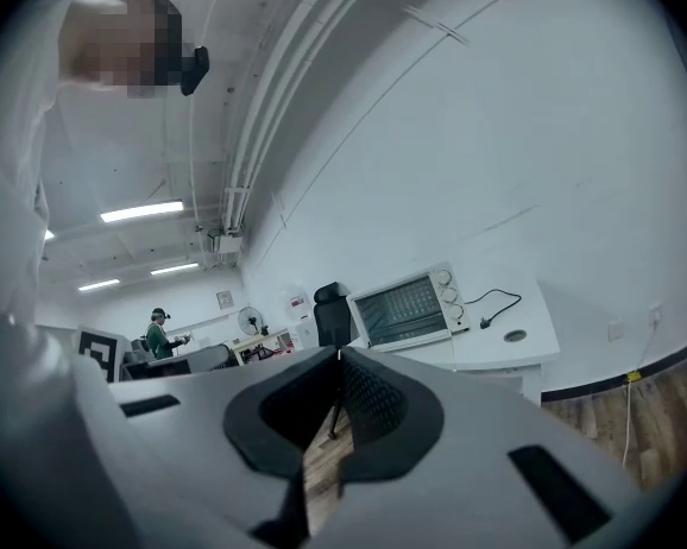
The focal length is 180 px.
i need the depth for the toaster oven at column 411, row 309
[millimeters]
roughly 854 mm
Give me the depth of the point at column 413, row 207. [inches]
roughly 38.7 in
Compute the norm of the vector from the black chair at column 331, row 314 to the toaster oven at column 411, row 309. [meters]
roughly 0.931 m
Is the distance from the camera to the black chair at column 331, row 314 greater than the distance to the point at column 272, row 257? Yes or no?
no
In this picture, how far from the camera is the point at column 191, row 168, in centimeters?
roughly 154.1 cm
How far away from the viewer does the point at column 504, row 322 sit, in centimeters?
roughly 46.0 cm
